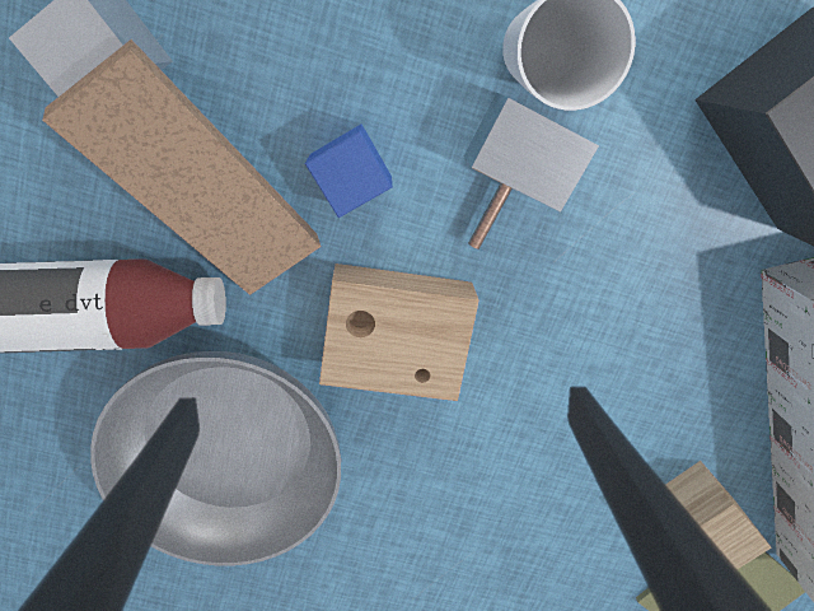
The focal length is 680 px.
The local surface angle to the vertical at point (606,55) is 4 deg.
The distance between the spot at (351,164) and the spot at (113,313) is 6.5 inches.
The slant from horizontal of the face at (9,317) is 9 deg.
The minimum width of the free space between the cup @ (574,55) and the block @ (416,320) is 5.0 inches.
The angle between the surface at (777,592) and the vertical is 90 deg.
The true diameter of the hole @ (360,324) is 0.7 inches.
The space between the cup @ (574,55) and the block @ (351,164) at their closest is 3.5 inches.
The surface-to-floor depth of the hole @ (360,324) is 0.6 inches.
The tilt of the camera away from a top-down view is 22 deg.
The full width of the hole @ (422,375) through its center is 0.4 inches.
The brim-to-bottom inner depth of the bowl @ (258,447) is 1.4 inches.
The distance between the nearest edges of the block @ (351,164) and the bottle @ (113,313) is 3.4 inches.
